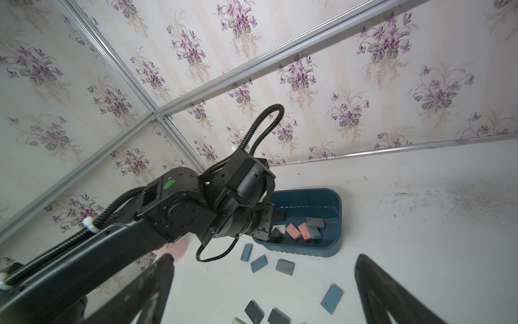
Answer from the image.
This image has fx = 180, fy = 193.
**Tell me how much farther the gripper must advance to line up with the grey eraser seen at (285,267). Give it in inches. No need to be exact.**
9 in

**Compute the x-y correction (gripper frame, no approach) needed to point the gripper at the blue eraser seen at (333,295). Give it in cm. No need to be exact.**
right: 15 cm, down: 31 cm

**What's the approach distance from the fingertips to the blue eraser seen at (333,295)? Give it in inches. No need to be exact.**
6 in

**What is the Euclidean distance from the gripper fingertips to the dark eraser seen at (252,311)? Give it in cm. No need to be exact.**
43 cm

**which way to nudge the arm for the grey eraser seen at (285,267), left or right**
right

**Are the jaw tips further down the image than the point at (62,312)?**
no

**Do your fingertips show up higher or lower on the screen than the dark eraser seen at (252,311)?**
higher

